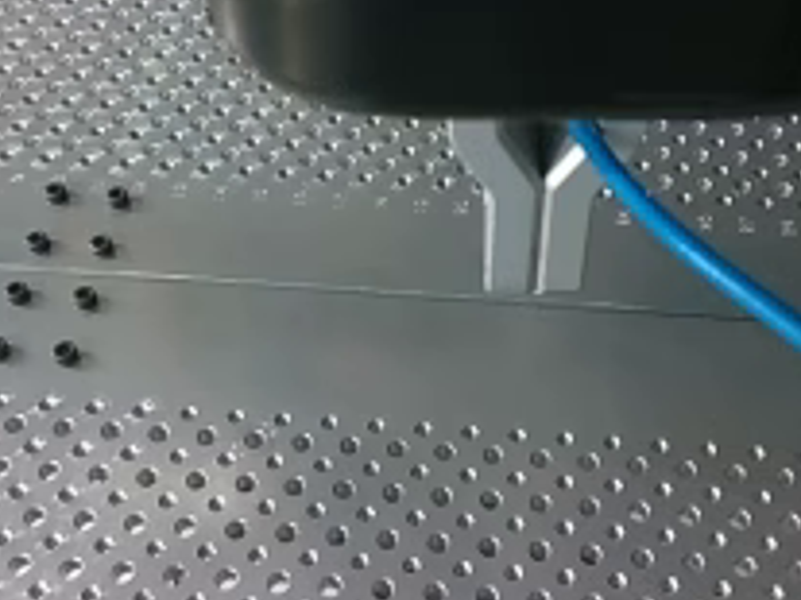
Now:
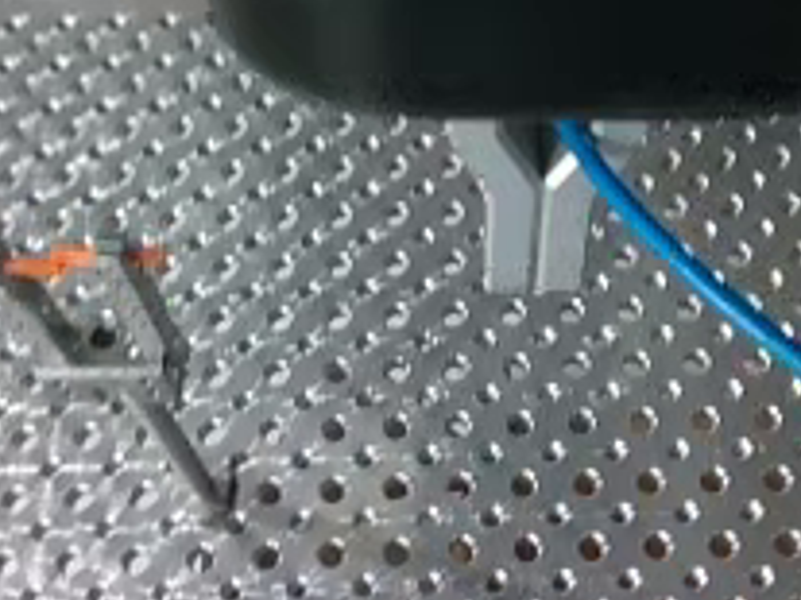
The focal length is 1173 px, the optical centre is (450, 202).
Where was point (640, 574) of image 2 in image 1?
out of view
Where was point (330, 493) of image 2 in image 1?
out of view
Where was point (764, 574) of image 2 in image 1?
out of view
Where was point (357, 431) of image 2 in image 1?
out of view
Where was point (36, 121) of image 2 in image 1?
out of view
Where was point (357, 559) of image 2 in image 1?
out of view
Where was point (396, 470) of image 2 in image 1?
out of view
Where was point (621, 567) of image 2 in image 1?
out of view
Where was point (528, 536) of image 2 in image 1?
out of view
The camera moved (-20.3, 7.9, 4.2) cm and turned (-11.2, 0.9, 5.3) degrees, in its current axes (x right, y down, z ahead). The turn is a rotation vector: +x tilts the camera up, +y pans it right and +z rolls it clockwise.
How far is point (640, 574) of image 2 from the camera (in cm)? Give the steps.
Same point in image 1: out of view, so can't triangulate
Depth: about 35.9 cm
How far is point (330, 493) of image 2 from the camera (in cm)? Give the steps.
Same point in image 1: out of view, so can't triangulate
Depth: about 37.6 cm
